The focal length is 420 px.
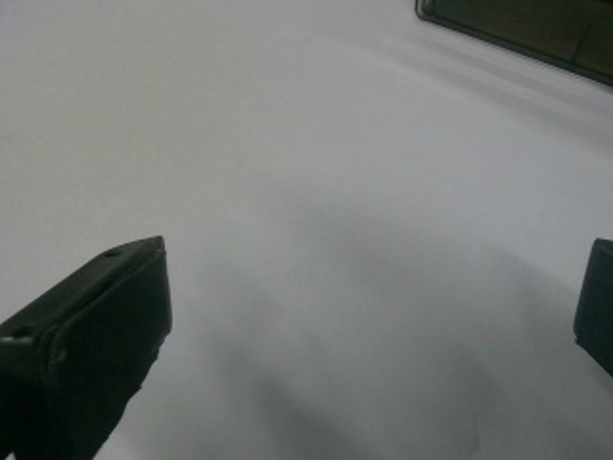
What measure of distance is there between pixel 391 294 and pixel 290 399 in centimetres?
4.4

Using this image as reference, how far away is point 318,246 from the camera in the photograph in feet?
0.474

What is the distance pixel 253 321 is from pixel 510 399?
7.7 cm

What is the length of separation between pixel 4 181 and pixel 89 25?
0.383 feet

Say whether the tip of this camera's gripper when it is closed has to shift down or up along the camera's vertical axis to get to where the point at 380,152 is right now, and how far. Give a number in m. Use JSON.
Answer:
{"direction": "up", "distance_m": 0.037}

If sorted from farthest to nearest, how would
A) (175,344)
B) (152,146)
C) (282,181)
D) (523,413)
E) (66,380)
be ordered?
(152,146)
(282,181)
(175,344)
(523,413)
(66,380)

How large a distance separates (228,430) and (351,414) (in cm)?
3.4

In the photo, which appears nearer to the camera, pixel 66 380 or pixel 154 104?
pixel 66 380

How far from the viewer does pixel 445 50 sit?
0.197 m

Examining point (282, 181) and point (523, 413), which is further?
point (282, 181)

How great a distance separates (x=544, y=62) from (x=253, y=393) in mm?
186

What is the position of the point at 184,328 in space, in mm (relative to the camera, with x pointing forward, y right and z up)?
(134, -38, -31)

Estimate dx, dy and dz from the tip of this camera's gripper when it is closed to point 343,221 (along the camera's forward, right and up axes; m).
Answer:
(0.037, -0.001, 0.010)

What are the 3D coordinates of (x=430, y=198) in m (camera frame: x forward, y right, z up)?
(0.150, 0.045, 0.012)

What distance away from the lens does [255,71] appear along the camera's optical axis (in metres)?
0.204

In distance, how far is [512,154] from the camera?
15.6cm

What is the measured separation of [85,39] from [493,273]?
0.804ft

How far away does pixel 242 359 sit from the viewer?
12.6 cm

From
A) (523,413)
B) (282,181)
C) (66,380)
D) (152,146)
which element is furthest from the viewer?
(152,146)

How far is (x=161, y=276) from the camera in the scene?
0.085 m

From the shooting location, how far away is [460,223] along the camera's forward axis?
0.142 meters

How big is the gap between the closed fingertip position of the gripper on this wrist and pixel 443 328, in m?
0.037

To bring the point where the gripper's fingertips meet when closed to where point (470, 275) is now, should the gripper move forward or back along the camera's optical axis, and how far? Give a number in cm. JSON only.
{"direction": "forward", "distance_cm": 1.9}

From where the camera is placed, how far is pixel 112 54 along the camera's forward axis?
227 millimetres

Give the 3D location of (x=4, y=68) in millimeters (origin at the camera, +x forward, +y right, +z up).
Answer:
(231, -162, 87)

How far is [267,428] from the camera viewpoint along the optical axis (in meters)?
0.114

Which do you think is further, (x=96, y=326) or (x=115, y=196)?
(x=115, y=196)
